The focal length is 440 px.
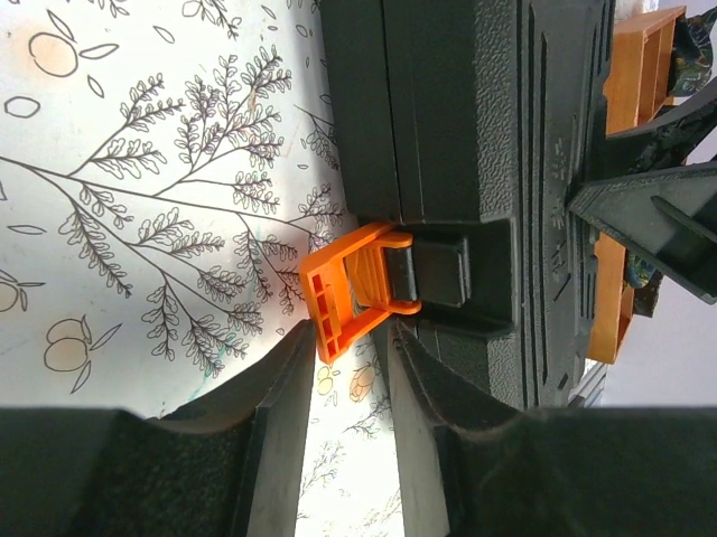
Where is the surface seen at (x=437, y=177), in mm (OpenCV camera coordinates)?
(24, -30, 136)

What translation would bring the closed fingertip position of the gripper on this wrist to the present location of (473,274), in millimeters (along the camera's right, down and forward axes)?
(44, -18, 6)

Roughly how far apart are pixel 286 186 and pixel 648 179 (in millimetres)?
157

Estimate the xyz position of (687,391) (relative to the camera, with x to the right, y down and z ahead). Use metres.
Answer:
(0.533, 0.191, 0.703)

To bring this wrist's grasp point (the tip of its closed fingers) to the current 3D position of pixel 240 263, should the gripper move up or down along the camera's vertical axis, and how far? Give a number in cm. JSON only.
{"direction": "up", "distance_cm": 2.2}

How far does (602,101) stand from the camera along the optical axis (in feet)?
0.678

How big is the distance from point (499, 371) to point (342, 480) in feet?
0.308

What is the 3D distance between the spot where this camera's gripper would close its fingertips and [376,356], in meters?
0.062

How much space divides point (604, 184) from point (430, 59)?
0.371 ft

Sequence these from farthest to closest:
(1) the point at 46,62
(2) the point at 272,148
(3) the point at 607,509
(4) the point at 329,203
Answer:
(4) the point at 329,203 > (2) the point at 272,148 > (1) the point at 46,62 > (3) the point at 607,509

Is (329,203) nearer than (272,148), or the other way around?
(272,148)

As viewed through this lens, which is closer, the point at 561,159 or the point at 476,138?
the point at 476,138

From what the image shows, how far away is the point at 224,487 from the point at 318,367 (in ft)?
0.403

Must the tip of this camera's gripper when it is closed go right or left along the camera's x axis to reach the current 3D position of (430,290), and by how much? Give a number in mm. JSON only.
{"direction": "right", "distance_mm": 29}

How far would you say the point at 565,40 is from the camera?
0.516 ft

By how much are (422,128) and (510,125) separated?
26mm

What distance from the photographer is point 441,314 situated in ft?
0.544

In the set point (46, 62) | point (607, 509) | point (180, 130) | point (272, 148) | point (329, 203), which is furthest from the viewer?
point (329, 203)

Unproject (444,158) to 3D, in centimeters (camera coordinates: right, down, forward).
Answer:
(2.5, -3.5, 13.3)

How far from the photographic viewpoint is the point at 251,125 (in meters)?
0.136

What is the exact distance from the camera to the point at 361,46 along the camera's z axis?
0.138 metres

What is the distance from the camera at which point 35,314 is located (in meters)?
0.099

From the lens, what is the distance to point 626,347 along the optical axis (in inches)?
29.42

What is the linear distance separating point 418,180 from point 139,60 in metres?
0.084

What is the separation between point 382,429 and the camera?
0.729 ft

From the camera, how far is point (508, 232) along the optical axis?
14.3 centimetres

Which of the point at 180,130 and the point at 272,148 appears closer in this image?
the point at 180,130
